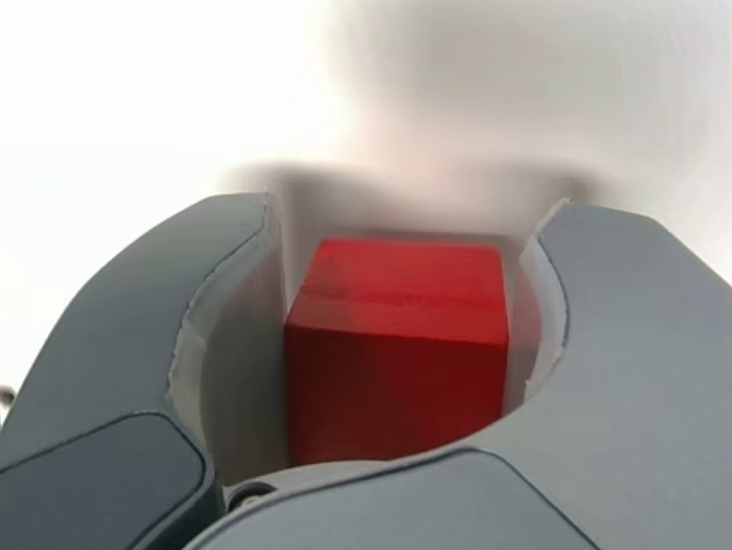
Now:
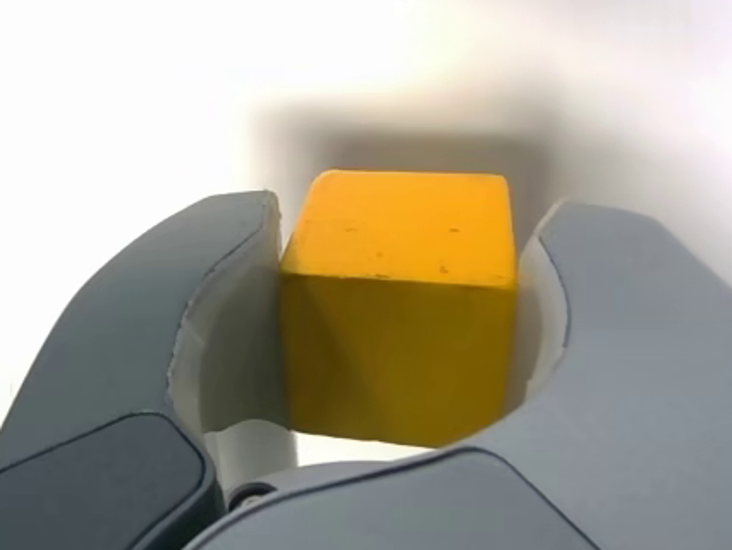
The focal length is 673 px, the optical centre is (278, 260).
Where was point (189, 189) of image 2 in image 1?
out of view
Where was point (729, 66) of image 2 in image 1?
out of view
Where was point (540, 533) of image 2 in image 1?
on the gripper
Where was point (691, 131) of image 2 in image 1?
out of view
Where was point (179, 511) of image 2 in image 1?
on the gripper
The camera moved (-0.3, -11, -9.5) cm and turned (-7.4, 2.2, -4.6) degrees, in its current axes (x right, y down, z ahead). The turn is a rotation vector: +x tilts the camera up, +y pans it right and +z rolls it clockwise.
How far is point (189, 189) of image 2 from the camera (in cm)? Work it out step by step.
Match in image 1: out of view, so can't triangulate
Depth by eye ≈ 20.6 cm
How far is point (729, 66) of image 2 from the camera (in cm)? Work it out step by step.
Match in image 1: out of view, so can't triangulate
Depth by eye ≈ 15.2 cm
